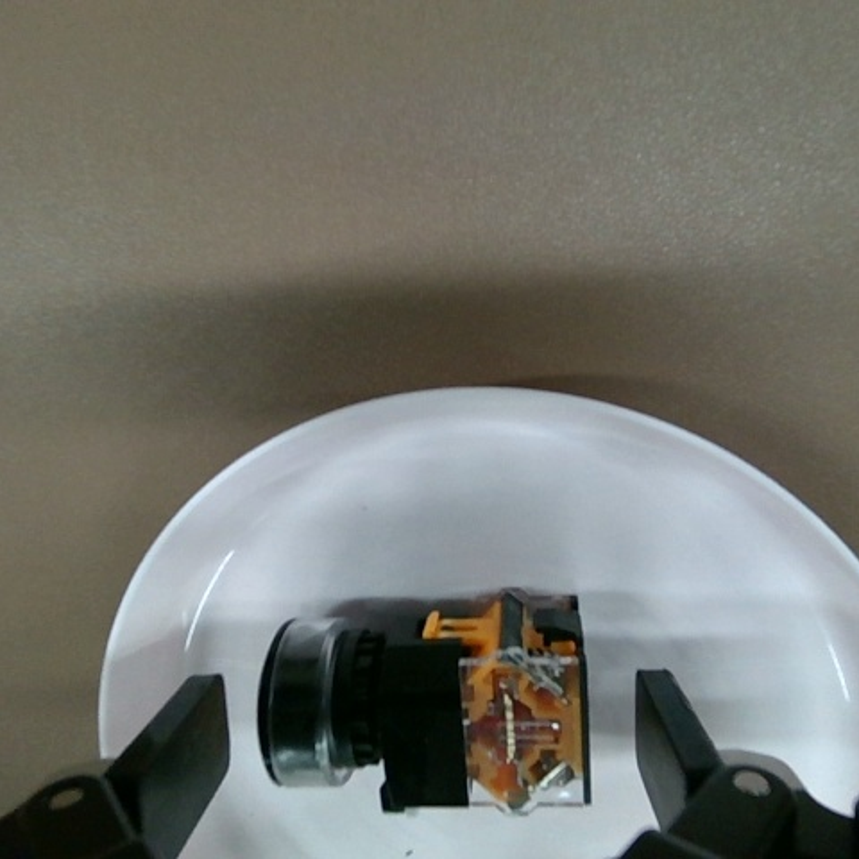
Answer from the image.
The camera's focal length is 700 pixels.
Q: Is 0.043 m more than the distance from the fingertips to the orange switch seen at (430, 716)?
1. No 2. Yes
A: 2.
